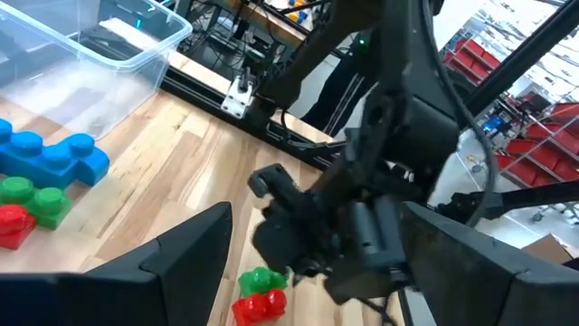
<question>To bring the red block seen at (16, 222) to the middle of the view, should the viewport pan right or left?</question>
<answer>Left</answer>
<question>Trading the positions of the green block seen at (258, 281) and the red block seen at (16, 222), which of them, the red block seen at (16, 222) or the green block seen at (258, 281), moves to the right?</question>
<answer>The red block</answer>
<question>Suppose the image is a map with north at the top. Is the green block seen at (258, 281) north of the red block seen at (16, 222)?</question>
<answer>No</answer>
